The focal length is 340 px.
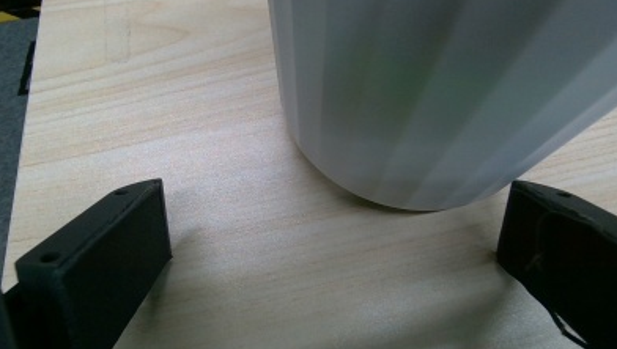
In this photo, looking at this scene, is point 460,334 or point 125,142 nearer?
point 460,334

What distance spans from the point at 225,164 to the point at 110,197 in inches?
1.64

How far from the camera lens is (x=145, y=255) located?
0.07 metres

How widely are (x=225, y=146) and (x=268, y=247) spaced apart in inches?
1.50

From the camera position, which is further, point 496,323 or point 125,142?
point 125,142

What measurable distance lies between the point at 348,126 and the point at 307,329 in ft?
0.18

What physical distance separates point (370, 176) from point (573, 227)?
4.1 centimetres

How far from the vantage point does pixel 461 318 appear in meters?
0.09

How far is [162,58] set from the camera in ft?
0.43

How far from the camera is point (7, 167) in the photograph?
798 millimetres

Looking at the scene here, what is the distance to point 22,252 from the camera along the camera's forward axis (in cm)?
9.8

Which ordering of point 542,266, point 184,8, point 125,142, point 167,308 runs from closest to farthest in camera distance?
1. point 542,266
2. point 167,308
3. point 125,142
4. point 184,8

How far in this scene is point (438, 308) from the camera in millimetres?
94

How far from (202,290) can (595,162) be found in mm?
131

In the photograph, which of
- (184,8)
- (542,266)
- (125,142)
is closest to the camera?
(542,266)

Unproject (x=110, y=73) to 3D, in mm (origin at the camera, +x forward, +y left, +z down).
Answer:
(129, 76, -39)

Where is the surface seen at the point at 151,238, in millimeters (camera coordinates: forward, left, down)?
(78, 36, 15)

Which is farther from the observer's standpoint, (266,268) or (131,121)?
(131,121)

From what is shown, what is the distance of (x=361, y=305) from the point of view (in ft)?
0.31

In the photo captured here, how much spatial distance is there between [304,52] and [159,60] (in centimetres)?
9.2

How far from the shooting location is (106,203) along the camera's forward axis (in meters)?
0.07

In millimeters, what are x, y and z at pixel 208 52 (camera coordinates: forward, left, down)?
(134, 40, -48)

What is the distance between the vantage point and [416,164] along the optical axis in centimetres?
7.5
